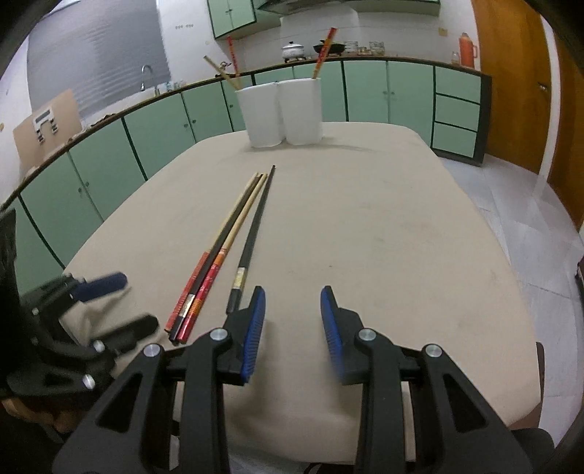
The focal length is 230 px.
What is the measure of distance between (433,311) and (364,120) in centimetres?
189.8

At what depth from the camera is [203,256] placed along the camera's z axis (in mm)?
194

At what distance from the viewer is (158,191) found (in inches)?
13.65

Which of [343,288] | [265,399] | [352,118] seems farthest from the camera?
[352,118]

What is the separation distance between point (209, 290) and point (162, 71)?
242.5 centimetres

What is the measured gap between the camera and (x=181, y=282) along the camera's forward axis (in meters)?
0.18

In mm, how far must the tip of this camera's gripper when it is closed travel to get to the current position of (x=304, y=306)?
21

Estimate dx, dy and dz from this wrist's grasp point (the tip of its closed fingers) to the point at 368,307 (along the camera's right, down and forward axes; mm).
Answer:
(49, 9, 9)

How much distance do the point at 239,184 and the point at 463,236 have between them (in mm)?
279

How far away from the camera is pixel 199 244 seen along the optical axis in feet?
0.70

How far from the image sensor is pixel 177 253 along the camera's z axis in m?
0.21

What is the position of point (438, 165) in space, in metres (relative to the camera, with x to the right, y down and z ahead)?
(0.220, -0.112, 0.276)

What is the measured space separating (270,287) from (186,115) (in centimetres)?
176.2

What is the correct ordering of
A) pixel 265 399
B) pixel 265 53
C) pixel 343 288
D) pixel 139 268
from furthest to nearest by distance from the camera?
pixel 265 53
pixel 139 268
pixel 343 288
pixel 265 399

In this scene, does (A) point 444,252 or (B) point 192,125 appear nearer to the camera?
(A) point 444,252

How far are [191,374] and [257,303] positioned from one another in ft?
0.18

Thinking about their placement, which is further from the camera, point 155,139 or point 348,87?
point 348,87

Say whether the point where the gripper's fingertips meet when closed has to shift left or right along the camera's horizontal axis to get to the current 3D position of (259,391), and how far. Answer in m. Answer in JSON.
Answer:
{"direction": "left", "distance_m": 0.021}

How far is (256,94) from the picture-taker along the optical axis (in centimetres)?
33.3

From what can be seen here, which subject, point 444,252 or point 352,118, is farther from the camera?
point 352,118

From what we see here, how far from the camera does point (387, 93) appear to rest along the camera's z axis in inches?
53.63

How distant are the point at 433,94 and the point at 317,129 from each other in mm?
1538

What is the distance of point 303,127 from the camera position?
0.36m

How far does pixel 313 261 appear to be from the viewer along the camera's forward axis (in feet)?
0.58

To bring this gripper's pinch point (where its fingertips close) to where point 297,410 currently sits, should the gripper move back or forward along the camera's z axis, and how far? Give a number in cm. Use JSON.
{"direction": "back", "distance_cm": 3.3}

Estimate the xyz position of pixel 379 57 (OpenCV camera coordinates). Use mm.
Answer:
(648, -1366, 1184)

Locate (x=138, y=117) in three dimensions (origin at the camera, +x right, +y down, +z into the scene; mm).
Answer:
(-1050, -827, 1086)
